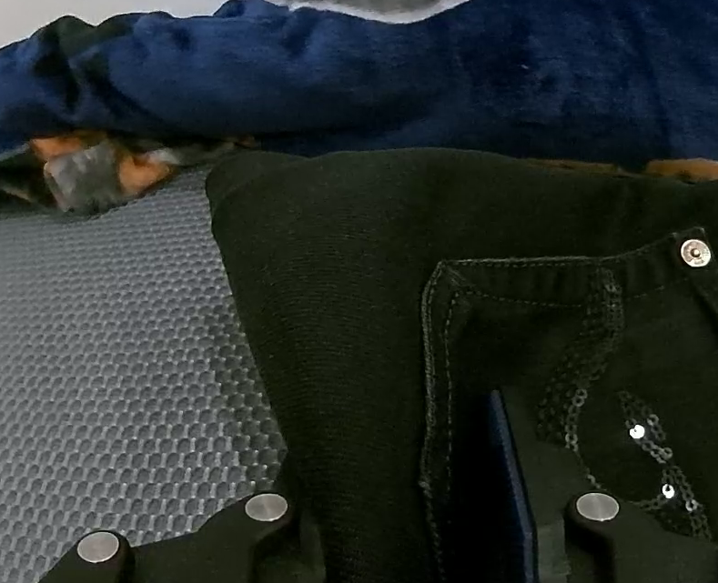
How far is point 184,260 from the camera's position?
0.744 feet

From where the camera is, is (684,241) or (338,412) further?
(684,241)

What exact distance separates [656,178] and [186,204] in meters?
0.204

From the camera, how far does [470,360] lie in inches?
4.65

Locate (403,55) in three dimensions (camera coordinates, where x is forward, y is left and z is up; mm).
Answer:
(212, -17, 95)

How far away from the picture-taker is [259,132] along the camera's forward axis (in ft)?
0.805

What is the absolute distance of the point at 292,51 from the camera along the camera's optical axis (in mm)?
219

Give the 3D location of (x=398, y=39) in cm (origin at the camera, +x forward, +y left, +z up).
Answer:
(21.0, -1.4, 10.2)

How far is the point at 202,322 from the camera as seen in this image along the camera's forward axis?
20.1 centimetres

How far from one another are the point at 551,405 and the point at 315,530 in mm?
65

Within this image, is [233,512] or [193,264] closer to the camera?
[233,512]

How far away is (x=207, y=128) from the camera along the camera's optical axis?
245 mm

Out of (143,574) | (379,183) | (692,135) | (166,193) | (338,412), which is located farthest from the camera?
(166,193)

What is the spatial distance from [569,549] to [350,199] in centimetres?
8.5

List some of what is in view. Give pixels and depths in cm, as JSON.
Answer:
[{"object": "black pants", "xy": [516, 275], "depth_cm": 13.2}, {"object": "blue blanket", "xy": [607, 65], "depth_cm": 20.8}]

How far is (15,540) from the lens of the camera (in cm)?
13.4

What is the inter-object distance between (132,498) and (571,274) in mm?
140

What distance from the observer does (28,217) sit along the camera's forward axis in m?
0.253
